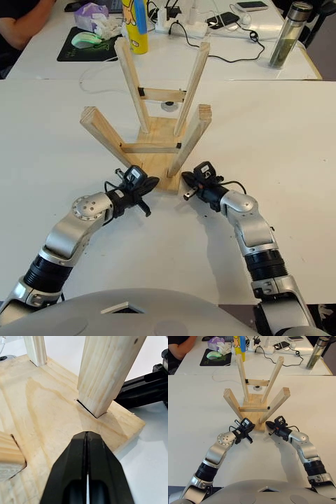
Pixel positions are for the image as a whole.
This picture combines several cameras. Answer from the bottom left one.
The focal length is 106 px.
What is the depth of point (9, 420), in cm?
12.5
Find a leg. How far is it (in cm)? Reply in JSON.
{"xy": [106, 374], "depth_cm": 8.6}
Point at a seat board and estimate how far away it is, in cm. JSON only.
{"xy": [47, 403], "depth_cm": 13.9}
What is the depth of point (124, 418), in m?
0.119
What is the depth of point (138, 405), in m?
0.146
